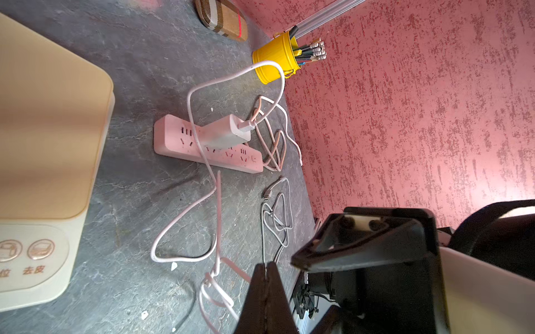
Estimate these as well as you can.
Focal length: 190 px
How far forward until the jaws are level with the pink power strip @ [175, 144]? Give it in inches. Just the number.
6.1
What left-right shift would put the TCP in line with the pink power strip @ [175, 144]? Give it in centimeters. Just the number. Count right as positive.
-11.0
